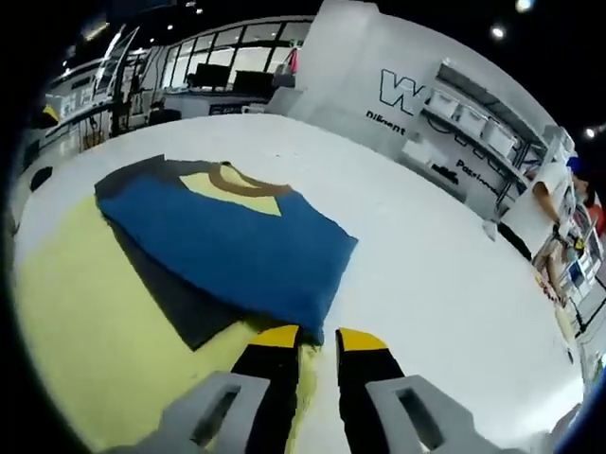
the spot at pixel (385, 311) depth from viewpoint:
17 centimeters
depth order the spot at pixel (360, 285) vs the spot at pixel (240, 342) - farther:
the spot at pixel (360, 285)
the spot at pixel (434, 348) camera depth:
15 centimeters
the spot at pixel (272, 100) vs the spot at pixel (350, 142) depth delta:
106 centimeters
